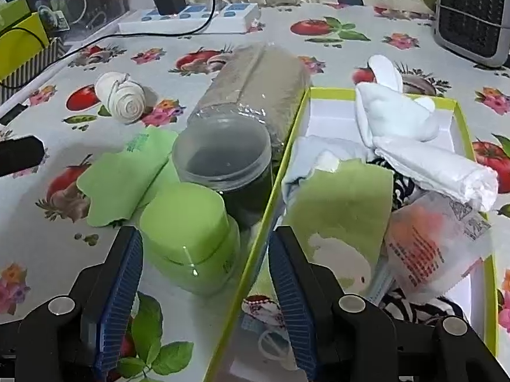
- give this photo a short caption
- gripper over a cluttered floral tablecloth
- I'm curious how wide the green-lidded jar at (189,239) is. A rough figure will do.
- 3 inches
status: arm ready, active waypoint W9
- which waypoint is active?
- the active waypoint is W9.
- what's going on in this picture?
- a gripper with two dark fingers hovers over a table with a floral and tomato print cloth, where a jar with a green lid, a clear-lidded container, some cloths and a yellow-rimmed box of assorted items are laid out.
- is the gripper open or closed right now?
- it's open
